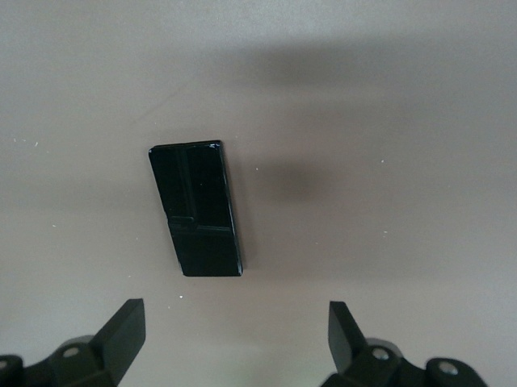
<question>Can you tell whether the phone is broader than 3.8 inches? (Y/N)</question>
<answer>N</answer>
